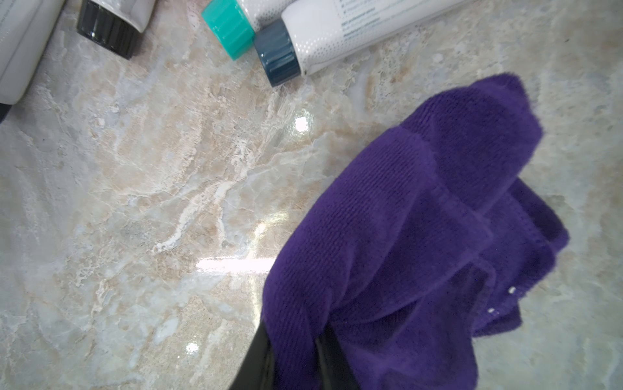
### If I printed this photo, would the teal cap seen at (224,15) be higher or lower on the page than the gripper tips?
Higher

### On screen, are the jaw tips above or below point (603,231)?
Below

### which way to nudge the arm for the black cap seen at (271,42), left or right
Left

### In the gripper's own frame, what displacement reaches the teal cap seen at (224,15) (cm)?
4.3 cm left, then 11.6 cm up, then 8.3 cm forward

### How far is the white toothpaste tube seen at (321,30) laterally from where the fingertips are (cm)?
0.9 cm right

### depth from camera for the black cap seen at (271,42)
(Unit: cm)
11.6 cm

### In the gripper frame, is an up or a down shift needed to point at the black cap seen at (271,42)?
Up

